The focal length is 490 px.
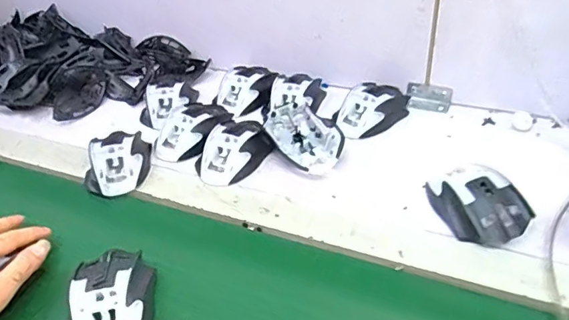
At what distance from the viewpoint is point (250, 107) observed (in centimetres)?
68.2

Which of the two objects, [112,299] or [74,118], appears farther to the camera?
[74,118]

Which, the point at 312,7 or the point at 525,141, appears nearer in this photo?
the point at 525,141

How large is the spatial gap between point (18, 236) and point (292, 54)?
0.434 m

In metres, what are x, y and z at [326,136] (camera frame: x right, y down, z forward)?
(0.051, -0.028, 0.580)

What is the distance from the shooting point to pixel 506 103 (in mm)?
624

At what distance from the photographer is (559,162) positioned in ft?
1.754

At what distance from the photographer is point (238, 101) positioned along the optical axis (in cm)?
68.6

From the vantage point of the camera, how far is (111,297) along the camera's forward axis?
41.9cm

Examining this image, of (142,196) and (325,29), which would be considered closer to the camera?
(142,196)

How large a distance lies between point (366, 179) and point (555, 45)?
0.883 ft

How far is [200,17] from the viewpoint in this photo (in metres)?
0.756

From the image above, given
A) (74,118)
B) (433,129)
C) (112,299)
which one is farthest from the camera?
(74,118)

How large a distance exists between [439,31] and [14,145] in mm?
580

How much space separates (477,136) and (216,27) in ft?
1.367

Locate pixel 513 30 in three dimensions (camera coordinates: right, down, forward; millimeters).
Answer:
(272, -154, 579)

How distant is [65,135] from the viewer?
68.0 centimetres

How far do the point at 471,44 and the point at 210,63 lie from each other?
1.291ft

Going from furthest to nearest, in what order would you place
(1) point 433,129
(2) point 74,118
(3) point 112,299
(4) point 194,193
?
(2) point 74,118
(1) point 433,129
(4) point 194,193
(3) point 112,299

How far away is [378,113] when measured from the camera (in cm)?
61.6

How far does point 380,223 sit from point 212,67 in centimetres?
42.0

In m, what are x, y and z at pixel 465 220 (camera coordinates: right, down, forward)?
(0.173, 0.058, 0.465)

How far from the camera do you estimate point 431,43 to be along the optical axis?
2.035 ft
